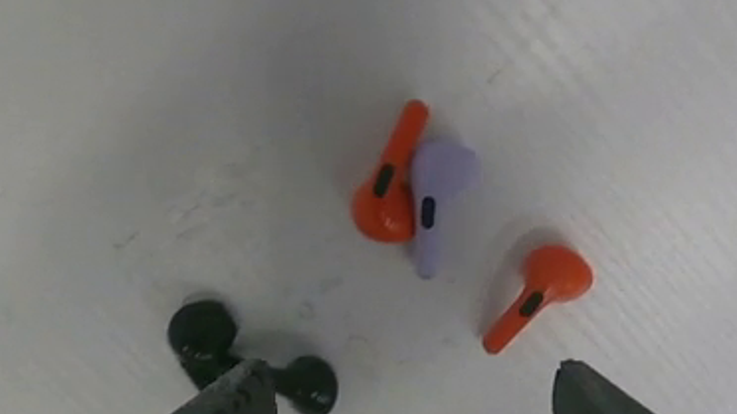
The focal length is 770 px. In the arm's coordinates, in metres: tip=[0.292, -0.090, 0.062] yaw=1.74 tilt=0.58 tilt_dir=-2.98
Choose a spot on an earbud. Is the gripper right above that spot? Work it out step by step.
Earbud: pixel (559, 276)
Spot straight below the gripper: (416, 303)
Gap right in the image ≈ 0.034 m
Gap up in the image ≈ 0.009 m
Image right, in the arm's axes = (cos(yaw), sin(yaw)) = (cos(1.74), sin(1.74)) = (-0.168, 0.986)
Image up, in the arm's axes = (-sin(yaw), cos(yaw)) = (-0.986, -0.168)
Move = gap right × image right + gap up × image up = 0.034 × (-0.168, 0.986) + 0.009 × (-0.986, -0.168) = (-0.015, 0.032) m
Goal = tip + move = (0.292, -0.090) + (-0.015, 0.032) = (0.277, -0.058) m
Distance to move = √((-0.015)² + 0.032²) = 0.035 m
Lined up (within 0.02 m)? 0.035 ≥ 0.02, so no
